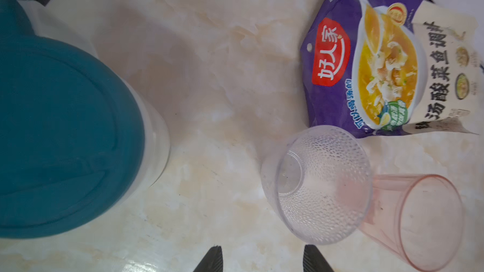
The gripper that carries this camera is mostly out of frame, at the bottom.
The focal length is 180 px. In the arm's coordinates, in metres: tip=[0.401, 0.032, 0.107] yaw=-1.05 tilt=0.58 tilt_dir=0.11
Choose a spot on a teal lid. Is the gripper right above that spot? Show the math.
Teal lid: at (72, 135)
Spot straight below the gripper: (236, 214)
Error right in the picture ≈ -0.086 m
Error up in the picture ≈ 0.057 m
Picture right, in the arm's axes = (cos(yaw), sin(yaw)) = (cos(-1.05), sin(-1.05)) = (0.498, -0.867)
Picture up, in the arm's axes = (-sin(yaw), cos(yaw)) = (0.867, 0.498)
Move = error right * picture right + error up * picture up = -0.086 * (0.498, -0.867) + 0.057 * (0.867, 0.498) = (0.007, 0.103) m
Goal = tip + move = (0.401, 0.032) + (0.007, 0.103) = (0.408, 0.135) m
Length of the move = sqrt(0.007^2 + 0.103^2) = 0.103 m
Lined up (within 0.02 m)? 0.103 >= 0.02, so no
